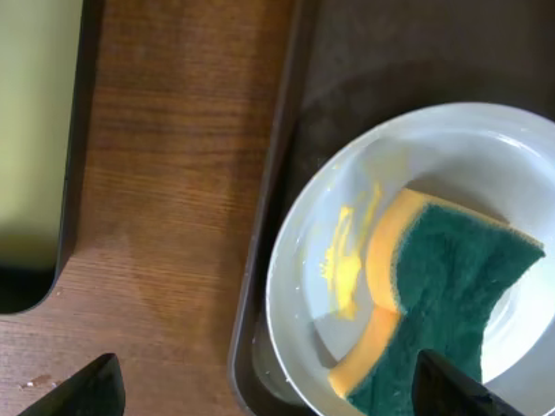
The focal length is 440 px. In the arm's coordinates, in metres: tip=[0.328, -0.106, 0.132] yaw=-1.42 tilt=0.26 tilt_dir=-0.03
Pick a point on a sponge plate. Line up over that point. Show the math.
Sponge plate: at (516, 177)
Going straight down, the gripper lands at: (257, 237)
Gap right in the image ≈ 0.136 m
Gap up in the image ≈ 0.029 m
Image right, in the arm's axes = (cos(yaw), sin(yaw)) = (cos(-1.42), sin(-1.42)) = (0.150, -0.989)
Image up, in the arm's axes = (-sin(yaw), cos(yaw)) = (0.989, 0.150)
Move = gap right × image right + gap up × image up = 0.136 × (0.150, -0.989) + 0.029 × (0.989, 0.150) = (0.049, -0.130) m
New position = tip + move = (0.328, -0.106) + (0.049, -0.130) = (0.377, -0.236) m
Distance to move = √(0.049² + (-0.130)²) = 0.139 m
Lined up to begin with (within 0.02 m)? 0.139 ≥ 0.02, so no
